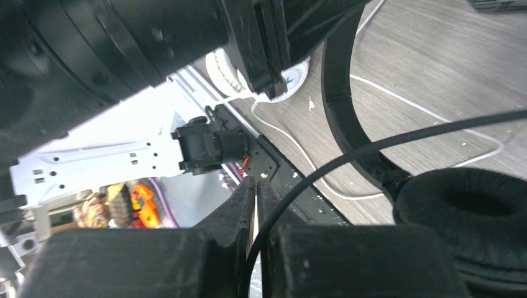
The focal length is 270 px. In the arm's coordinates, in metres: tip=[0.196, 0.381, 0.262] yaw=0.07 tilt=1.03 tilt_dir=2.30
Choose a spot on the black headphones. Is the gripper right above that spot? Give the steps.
Black headphones: pixel (463, 201)
Where the gripper would land: (404, 149)
Error right in the image ≈ 0.087 m
Error up in the image ≈ -0.001 m
Image right, in the arm's axes = (cos(yaw), sin(yaw)) = (cos(0.07), sin(0.07)) = (0.998, 0.070)
Image up, in the arm's axes = (-sin(yaw), cos(yaw)) = (-0.070, 0.998)
Move = error right × image right + error up × image up = 0.087 × (0.998, 0.070) + (-0.001) × (-0.070, 0.998) = (0.087, 0.005) m
New position = tip + move = (0.196, 0.381) + (0.087, 0.005) = (0.283, 0.386) m
Distance to move = √(0.087² + 0.005²) = 0.087 m
Lined up (within 0.02 m)? 0.087 ≥ 0.02, so no
